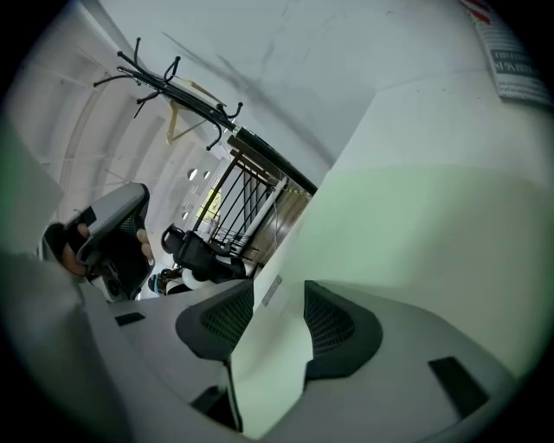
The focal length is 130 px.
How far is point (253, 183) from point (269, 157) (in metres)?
1.920

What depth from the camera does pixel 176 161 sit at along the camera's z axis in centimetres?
344.6

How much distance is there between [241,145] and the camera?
1946mm

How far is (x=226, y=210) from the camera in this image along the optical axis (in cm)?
236.0

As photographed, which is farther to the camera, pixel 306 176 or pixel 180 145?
pixel 180 145

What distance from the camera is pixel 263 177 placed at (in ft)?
8.009

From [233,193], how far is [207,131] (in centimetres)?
209.1

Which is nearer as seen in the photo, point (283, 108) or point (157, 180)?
point (283, 108)

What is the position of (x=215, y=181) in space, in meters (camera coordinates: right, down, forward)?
(-2.151, -1.236, 4.222)

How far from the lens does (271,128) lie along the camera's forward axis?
0.706 meters

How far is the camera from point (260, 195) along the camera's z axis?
2.432 m

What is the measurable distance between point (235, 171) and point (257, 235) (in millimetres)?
1194

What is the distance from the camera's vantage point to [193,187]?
400.7 cm

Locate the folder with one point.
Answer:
[416, 226]

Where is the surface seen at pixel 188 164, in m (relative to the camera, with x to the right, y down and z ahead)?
(-2.965, -1.738, 3.721)

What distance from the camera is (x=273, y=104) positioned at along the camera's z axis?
18.85 inches

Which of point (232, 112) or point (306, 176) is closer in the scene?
point (232, 112)

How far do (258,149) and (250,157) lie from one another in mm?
1808
